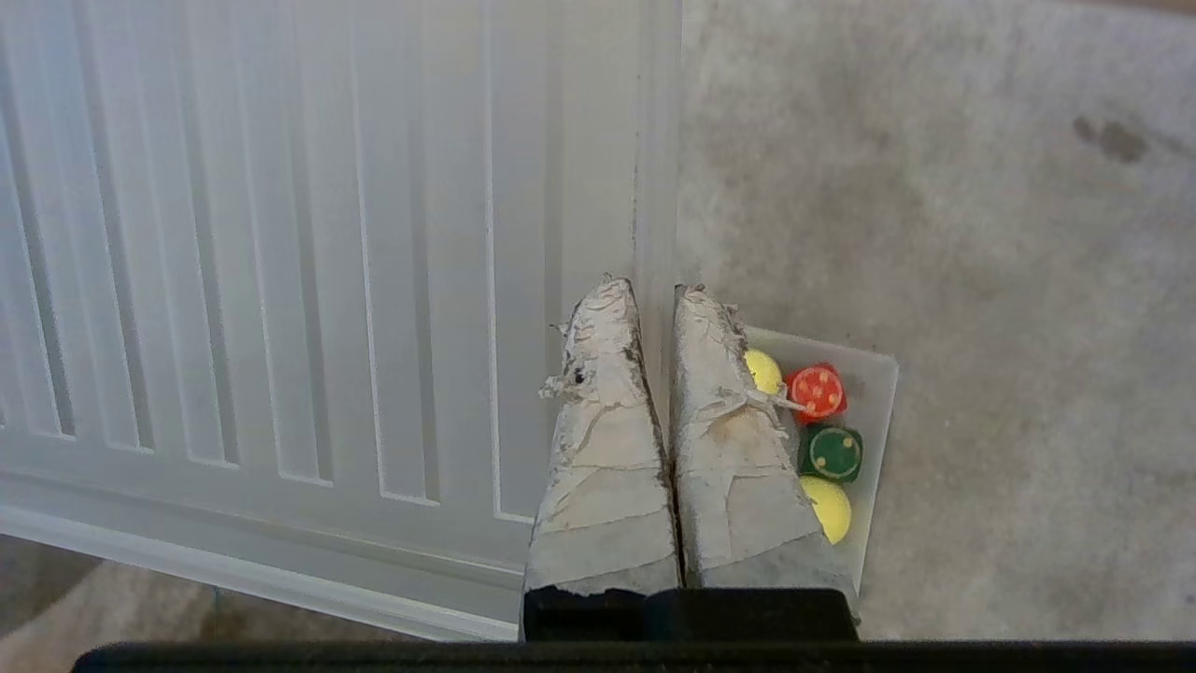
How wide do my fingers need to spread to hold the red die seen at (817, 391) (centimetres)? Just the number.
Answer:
5.1
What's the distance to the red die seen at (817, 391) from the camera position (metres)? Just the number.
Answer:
0.577
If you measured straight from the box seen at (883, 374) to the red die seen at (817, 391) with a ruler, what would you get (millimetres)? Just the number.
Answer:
61
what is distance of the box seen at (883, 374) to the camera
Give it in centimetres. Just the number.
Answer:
55.2
